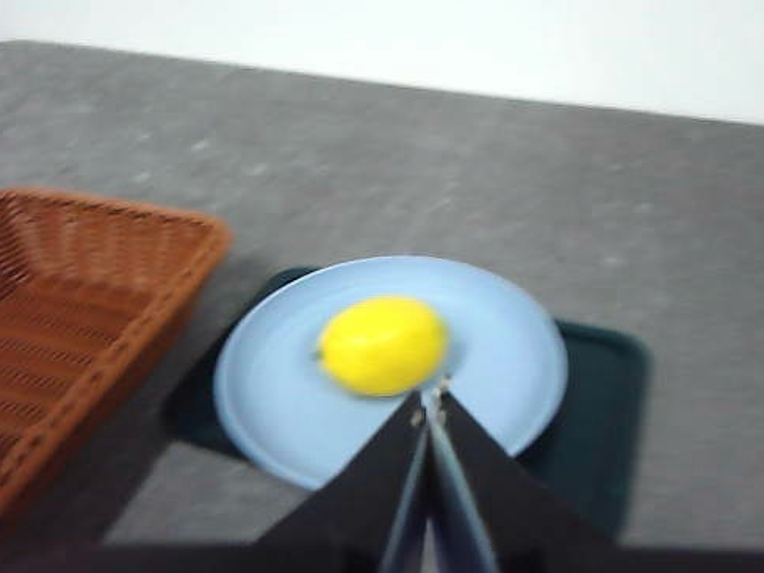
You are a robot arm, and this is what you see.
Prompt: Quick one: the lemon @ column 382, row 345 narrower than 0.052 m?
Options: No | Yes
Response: No

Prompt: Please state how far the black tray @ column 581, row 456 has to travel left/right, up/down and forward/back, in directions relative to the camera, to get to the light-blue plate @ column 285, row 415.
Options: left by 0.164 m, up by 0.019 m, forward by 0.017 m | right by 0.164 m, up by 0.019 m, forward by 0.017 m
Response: left by 0.164 m, up by 0.019 m, forward by 0.017 m

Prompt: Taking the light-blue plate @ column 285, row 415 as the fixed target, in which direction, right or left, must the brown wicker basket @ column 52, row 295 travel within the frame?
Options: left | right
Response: right

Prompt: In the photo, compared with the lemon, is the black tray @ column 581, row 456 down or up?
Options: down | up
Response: down

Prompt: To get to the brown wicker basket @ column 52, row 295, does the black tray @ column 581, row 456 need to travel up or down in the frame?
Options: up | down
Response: up

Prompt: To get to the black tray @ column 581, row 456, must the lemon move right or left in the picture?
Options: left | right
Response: right

